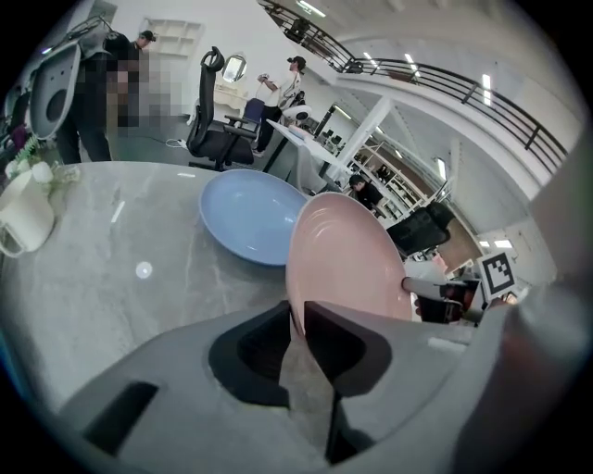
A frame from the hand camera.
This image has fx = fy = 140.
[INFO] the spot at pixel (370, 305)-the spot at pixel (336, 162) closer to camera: The spot at pixel (370, 305).
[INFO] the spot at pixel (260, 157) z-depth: 226 centimeters.
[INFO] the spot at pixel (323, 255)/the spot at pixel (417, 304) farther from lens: The spot at pixel (417, 304).
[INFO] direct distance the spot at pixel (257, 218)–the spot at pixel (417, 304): 35 centimeters.
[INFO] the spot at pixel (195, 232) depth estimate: 19 centimeters.
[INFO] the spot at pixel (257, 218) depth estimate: 28 centimeters.
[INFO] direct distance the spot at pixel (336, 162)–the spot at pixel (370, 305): 127 centimeters.
